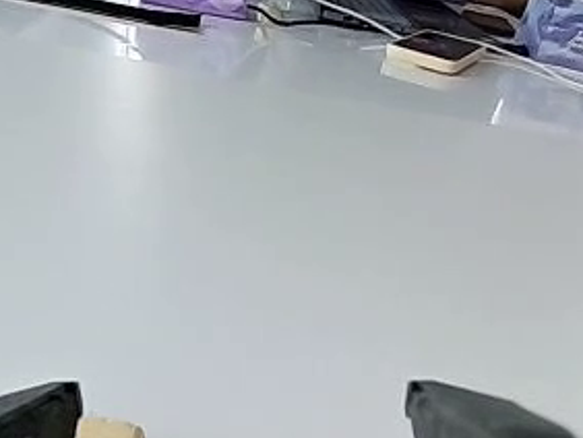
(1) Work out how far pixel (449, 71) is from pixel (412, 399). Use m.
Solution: ~0.678 metres.
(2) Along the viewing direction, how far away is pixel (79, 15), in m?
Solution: ~0.608 metres.
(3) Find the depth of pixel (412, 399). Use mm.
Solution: ~99 millimetres.
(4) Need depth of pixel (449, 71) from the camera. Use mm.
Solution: ~736 millimetres.
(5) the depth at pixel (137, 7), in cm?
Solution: ~65.0 centimetres.
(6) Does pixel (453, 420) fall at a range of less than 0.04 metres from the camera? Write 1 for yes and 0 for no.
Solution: 0
